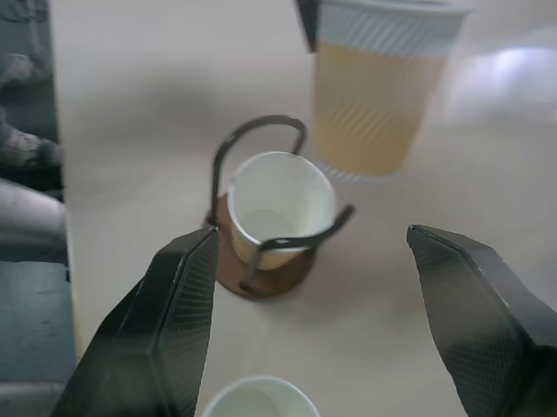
[request] Which is the far one, point (432, 323) or point (397, 140)?
1. point (432, 323)
2. point (397, 140)
[reply] 2. point (397, 140)
[request] whether point (416, 237) is farther from the viewer than point (342, 162)
1. Yes
2. No
[reply] 2. No
[request] is point (159, 269) nearer to camera compared to point (333, 25)
1. Yes
2. No
[reply] 1. Yes
[request] Checking: how far is point (70, 50) from my camera right now?
1. 2.488 m
2. 1.323 m
3. 0.374 m
4. 0.704 m
[reply] 3. 0.374 m
